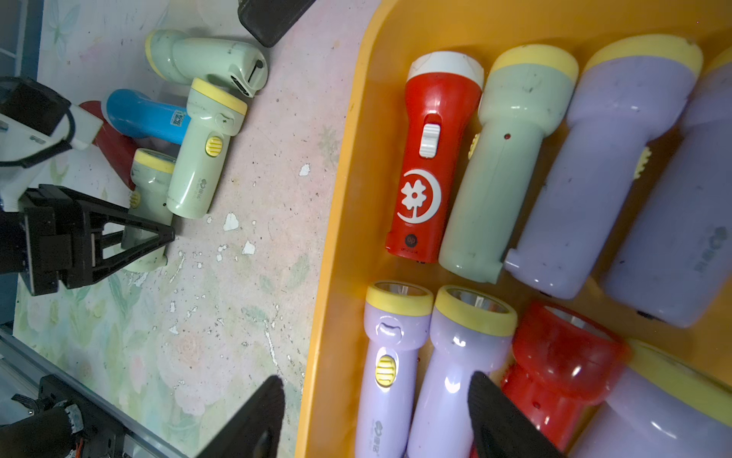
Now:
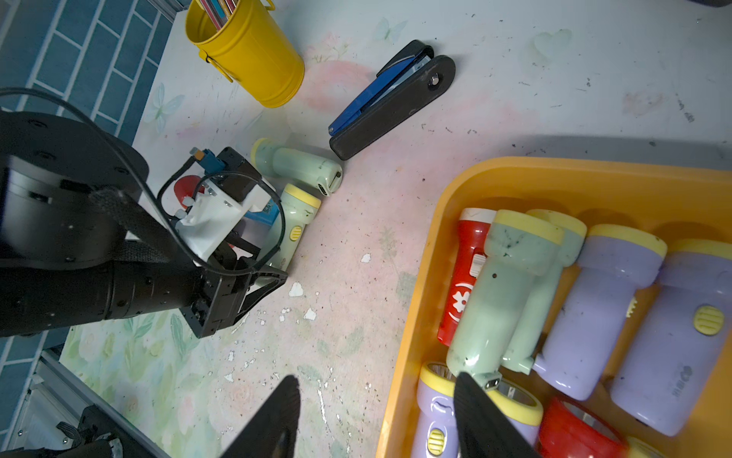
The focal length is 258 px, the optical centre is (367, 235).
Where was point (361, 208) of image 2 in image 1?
[295, 108]
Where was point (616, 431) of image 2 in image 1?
[612, 334]
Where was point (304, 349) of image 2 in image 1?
[247, 288]
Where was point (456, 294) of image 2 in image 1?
[405, 187]
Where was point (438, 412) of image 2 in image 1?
[385, 335]
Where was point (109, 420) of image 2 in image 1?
[68, 387]
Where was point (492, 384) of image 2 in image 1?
[451, 293]
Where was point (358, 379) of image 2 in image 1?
[307, 313]
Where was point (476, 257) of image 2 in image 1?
[427, 128]
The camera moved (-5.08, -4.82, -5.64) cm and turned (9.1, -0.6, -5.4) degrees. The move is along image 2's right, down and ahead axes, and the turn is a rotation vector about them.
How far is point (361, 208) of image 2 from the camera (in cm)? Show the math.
Match in image 1: (295, 108)
Lens distortion: small, but non-square pixels can throw off triangulation
Estimated depth ≈ 31.9 cm
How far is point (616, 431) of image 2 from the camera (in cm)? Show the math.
Match in image 1: (612, 334)
Lens distortion: small, but non-square pixels can throw off triangulation
Estimated depth ≈ 18.8 cm
